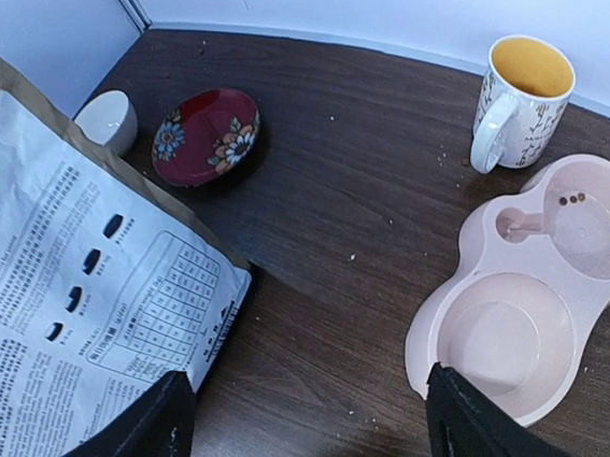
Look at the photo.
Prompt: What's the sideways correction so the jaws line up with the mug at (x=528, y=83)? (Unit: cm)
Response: right by 23.3cm

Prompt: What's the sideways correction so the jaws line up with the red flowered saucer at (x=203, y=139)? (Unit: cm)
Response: left by 13.5cm

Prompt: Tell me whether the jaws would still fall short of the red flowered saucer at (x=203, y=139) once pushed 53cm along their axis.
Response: nope

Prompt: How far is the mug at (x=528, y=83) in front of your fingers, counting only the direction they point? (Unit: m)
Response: 0.278m

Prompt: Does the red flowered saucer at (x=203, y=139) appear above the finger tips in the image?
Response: yep

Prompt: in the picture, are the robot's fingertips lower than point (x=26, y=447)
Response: nope

